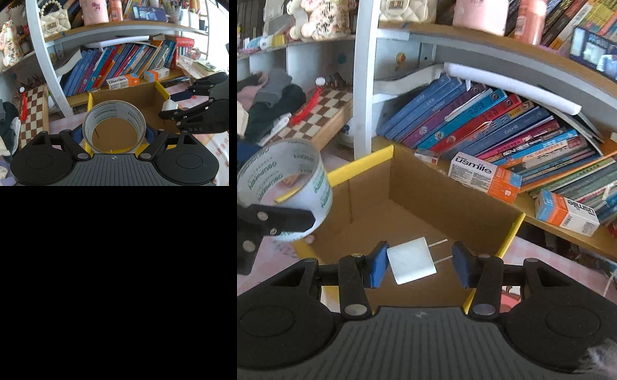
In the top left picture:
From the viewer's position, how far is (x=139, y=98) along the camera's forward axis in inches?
14.72

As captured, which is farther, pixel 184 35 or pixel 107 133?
pixel 184 35

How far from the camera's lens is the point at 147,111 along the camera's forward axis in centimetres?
39.2

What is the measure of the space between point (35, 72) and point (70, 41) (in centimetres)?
28.9

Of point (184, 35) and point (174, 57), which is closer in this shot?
point (174, 57)

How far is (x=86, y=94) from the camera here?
18.76 inches

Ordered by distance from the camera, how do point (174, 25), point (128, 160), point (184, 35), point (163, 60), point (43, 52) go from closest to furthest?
point (128, 160) → point (43, 52) → point (174, 25) → point (163, 60) → point (184, 35)

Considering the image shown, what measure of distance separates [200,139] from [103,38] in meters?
0.647

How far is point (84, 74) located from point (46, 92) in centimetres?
18.9

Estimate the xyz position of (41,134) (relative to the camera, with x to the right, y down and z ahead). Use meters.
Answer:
(-0.068, 0.033, 0.078)

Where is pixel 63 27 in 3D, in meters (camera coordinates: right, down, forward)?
(-0.167, -0.233, 0.262)

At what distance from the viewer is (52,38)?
0.268m

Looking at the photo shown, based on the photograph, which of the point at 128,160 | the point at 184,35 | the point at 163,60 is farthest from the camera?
the point at 184,35

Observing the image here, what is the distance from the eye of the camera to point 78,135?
0.109 m

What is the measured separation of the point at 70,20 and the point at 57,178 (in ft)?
1.453

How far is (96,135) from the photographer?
1.085 feet

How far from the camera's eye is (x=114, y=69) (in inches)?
18.62

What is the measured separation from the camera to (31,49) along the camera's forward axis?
0.314 meters

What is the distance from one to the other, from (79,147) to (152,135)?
73 millimetres

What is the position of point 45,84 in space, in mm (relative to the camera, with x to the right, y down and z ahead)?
(-301, -63, 388)

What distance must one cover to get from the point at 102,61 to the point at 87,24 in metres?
0.181

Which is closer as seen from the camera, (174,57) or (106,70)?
(106,70)

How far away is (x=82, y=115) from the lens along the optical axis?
0.426 metres
